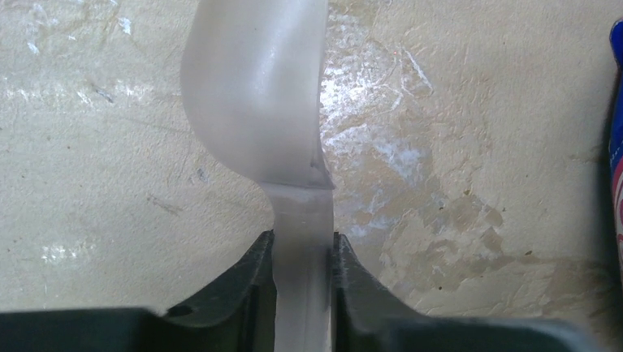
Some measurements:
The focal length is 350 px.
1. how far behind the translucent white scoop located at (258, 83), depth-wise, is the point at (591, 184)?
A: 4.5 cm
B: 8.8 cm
A: 4.5 cm
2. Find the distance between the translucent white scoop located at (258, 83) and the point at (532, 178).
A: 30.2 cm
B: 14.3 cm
B: 14.3 cm
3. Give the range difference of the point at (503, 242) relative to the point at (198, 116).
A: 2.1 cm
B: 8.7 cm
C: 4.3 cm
C: 4.3 cm
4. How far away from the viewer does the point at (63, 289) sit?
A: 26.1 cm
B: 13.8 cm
B: 13.8 cm
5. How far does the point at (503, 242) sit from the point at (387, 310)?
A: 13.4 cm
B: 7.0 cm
A: 13.4 cm
